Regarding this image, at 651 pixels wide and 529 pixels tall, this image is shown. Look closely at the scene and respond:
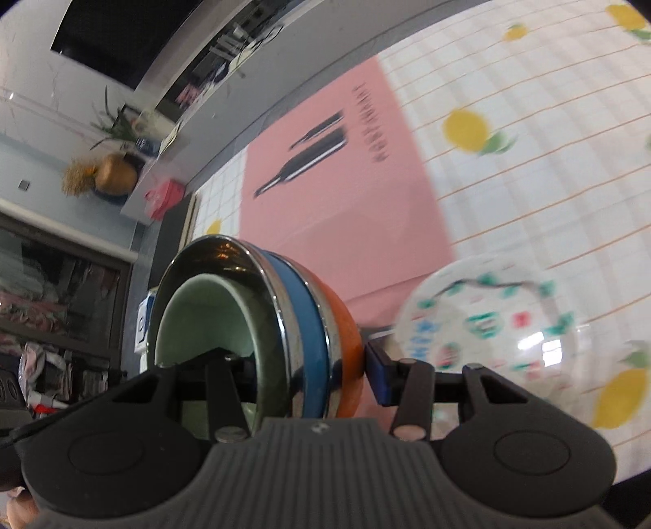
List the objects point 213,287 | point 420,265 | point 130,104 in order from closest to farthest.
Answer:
1. point 213,287
2. point 420,265
3. point 130,104

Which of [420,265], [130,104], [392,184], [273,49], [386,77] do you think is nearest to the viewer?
[420,265]

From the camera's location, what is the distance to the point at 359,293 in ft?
0.982

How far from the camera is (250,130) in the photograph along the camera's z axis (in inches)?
61.65

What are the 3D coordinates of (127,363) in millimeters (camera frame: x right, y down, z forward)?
(-1488, 690, 1925)

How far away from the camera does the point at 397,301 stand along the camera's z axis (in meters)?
0.270

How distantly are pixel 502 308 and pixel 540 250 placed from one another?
0.209 ft

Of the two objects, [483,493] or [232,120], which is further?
[232,120]

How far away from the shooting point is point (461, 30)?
0.300m

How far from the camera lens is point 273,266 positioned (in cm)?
11.9

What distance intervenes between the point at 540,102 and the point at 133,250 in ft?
9.505

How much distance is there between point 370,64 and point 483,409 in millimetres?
502

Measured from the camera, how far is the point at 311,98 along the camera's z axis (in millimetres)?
472

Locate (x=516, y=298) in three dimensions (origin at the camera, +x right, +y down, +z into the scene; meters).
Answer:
(0.137, 0.017, 0.183)

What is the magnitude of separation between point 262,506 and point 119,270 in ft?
9.576

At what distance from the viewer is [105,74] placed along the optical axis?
3.793 ft

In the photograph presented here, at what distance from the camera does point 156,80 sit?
4.608 ft

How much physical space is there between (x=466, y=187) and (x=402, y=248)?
86 millimetres

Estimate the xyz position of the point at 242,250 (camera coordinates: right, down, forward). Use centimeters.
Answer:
(-3.4, -1.0, 12.8)

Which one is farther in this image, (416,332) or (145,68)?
(145,68)

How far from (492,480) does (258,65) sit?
1.646 metres

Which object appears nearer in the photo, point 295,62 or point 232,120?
point 295,62

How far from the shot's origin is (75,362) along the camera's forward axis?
1.817 m
